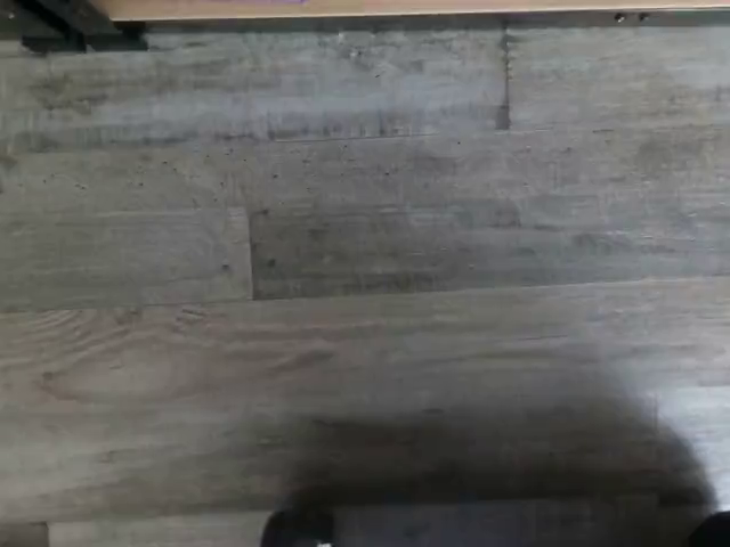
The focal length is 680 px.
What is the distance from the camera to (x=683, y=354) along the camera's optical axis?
2.080 feet

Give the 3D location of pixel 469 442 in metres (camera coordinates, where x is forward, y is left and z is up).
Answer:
(0.636, -0.087, -0.145)

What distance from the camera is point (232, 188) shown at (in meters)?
0.62

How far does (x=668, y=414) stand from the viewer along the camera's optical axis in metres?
0.64

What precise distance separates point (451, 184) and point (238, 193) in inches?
7.58

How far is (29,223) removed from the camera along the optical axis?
0.62 meters

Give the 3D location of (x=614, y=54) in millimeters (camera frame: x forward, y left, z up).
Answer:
(620, -214, 208)

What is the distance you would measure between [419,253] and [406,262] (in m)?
0.01

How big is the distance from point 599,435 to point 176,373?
39.3cm

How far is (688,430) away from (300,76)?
0.48 metres

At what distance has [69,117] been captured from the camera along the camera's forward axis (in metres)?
0.62

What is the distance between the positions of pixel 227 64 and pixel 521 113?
26.7cm

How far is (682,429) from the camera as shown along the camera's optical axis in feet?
2.09

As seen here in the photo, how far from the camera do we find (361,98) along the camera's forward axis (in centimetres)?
62.0

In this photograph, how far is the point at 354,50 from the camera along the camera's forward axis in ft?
2.03

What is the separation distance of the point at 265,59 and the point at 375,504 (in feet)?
1.37

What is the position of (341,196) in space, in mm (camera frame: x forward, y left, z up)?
(624, 30, 81)

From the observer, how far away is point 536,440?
637 mm
